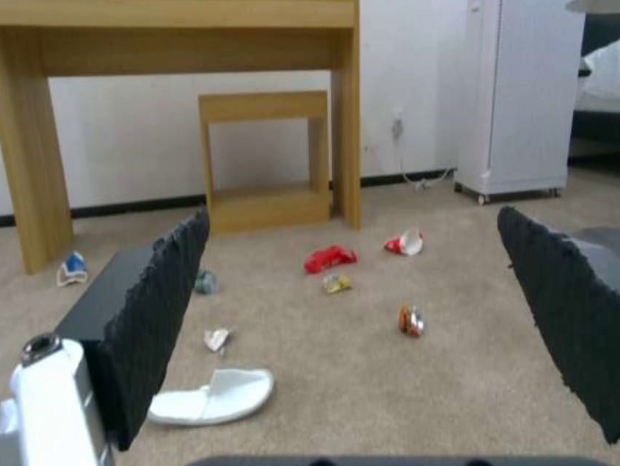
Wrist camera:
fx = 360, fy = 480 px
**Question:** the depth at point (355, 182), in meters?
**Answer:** 1.6 m

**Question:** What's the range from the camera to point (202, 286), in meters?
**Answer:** 1.2 m

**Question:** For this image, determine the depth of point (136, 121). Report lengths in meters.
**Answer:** 2.0 m

